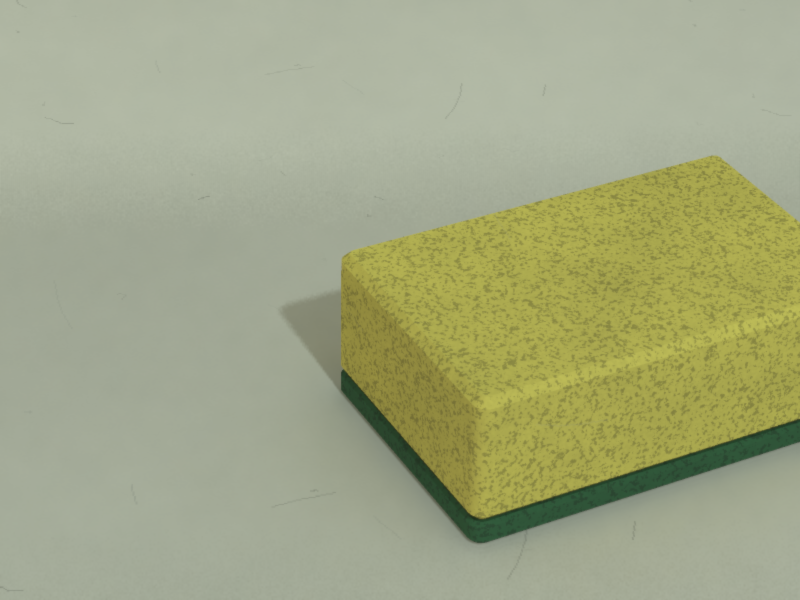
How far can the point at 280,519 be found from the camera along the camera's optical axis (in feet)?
1.892

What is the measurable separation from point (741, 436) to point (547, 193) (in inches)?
4.98

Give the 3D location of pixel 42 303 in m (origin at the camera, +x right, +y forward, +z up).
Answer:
(-0.090, 0.648, -0.001)

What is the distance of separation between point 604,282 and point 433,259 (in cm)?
4.0

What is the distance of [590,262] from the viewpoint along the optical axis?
595mm

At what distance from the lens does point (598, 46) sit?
767 mm

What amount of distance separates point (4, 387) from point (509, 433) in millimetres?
133

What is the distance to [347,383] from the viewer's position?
24.09 inches

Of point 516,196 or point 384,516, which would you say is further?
point 516,196

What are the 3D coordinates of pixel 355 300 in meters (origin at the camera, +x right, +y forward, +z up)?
(-0.010, 0.595, 0.000)

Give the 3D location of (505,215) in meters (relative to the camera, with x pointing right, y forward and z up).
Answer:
(0.025, 0.611, 0.020)

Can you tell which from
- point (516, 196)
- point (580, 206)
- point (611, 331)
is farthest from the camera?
point (516, 196)

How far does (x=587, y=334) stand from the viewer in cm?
57.0

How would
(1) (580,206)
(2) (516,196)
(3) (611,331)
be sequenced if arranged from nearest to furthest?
(3) (611,331) < (1) (580,206) < (2) (516,196)

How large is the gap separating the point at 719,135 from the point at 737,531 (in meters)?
0.178

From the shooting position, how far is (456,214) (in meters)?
0.686

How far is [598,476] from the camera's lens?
22.67 inches

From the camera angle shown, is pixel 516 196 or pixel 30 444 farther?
pixel 516 196

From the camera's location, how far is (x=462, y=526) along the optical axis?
572 millimetres

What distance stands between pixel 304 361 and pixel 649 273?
91 mm

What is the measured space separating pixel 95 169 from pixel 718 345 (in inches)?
8.12

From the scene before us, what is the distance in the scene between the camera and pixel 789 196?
0.697 m
